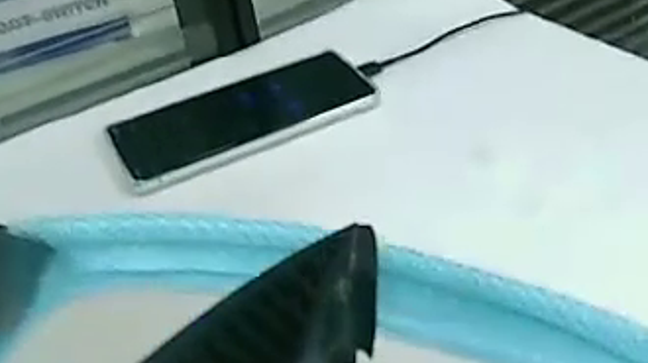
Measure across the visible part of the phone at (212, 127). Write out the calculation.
Physical size ≈ 16.4 cm
Opposite edges: (121, 160), (364, 75)
Size in pixels = √((364 - 121)² + (160 - 75)²) = 257 px
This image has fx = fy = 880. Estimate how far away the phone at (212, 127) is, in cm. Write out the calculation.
Distance from the camera = focal length × physical size / size in pixels = 880 × 16.4 / 257 = 56.2 cm
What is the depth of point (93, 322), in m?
0.428
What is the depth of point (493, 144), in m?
0.532
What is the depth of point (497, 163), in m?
0.516
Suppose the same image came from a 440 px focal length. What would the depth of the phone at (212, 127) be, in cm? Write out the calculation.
Distance from the camera = focal length × physical size / size in pixels = 440 × 16.4 / 257 = 28.1 cm
